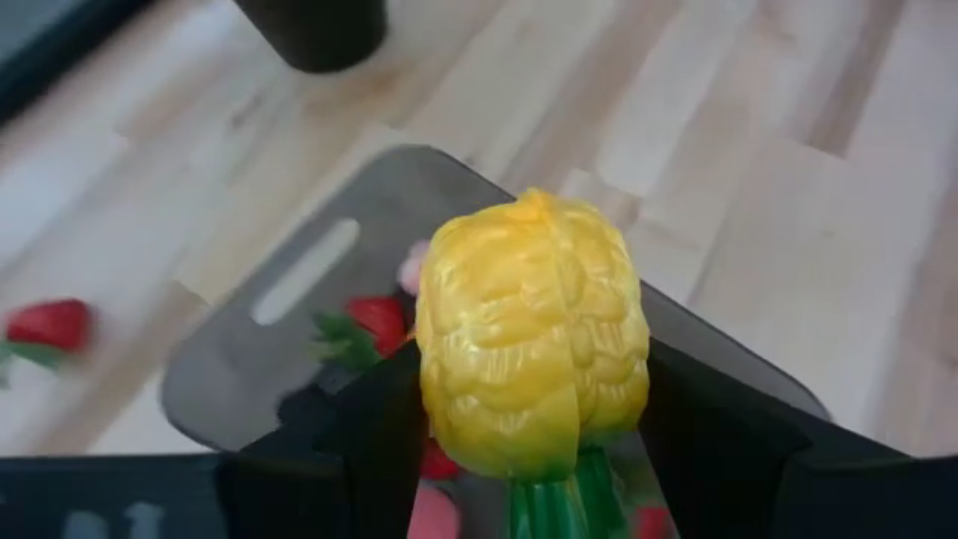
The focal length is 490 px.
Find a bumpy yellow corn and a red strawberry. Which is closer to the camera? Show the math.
Bumpy yellow corn: at (530, 321), depth ~ 8.4 cm
Red strawberry: at (51, 322), depth ~ 24.3 cm
Compare the depths: 8.4 < 24.3
Closer: bumpy yellow corn
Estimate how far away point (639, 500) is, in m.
0.19
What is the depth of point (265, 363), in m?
0.19
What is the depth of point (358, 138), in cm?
31.4
